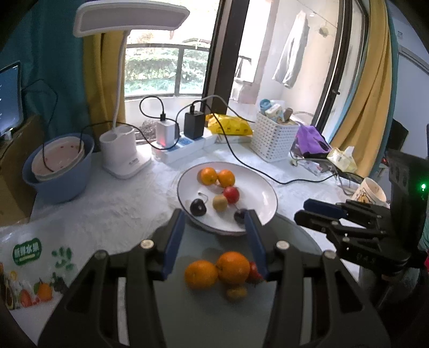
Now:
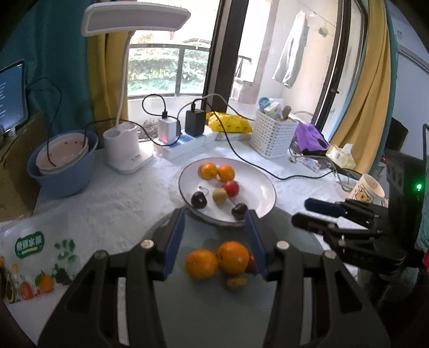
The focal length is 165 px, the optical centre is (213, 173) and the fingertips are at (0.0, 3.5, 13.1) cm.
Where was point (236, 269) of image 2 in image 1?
[237, 280]
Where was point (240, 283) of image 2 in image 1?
[240, 294]
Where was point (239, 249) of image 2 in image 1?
[240, 260]
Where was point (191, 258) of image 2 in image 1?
[190, 269]
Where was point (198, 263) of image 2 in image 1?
[197, 274]
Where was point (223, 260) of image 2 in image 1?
[223, 270]
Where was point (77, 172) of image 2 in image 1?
[73, 177]
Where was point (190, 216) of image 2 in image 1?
[189, 224]
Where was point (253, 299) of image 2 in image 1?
[254, 307]
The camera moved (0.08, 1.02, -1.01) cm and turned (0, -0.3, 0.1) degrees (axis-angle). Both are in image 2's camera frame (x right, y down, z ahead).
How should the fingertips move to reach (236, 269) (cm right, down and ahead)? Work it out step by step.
Match in image 1: (237, 280)
Lens distortion: too large to triangulate
Estimated depth: about 17.1 cm
Right of the camera: about 2.8 cm
Down from the camera: about 11.5 cm
Offset = (right, down, depth) - fingertips = (2.8, 11.5, 17.1) - (0.0, 3.5, 13.1) = (2.8, 8.0, 4.0) cm
Between the fingers? no
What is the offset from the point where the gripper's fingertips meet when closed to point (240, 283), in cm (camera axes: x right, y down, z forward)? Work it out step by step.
Match in image 1: (240, 294)
Lens distortion: too large to triangulate
Estimated depth: about 16.3 cm
Right of the camera: about 3.2 cm
Down from the camera: about 13.2 cm
Offset = (right, down, depth) - fingertips = (3.2, 13.2, 16.3) - (0.0, 3.5, 13.1) = (3.2, 9.7, 3.2) cm
Between the fingers? no
